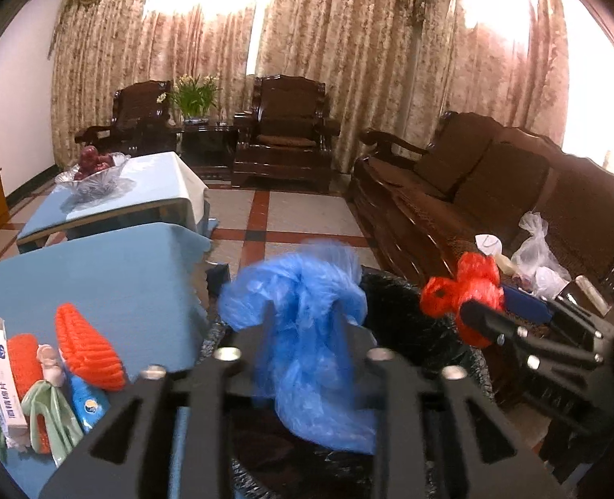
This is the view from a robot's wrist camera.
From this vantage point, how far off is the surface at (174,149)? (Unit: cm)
200.7 centimeters
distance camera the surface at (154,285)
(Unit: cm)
31.1 centimeters
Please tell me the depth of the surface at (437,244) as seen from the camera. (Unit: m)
0.844 meters
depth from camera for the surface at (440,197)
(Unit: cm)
130.7 centimeters
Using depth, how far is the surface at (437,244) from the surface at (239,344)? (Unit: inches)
36.1 inches
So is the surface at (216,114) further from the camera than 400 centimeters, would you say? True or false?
false
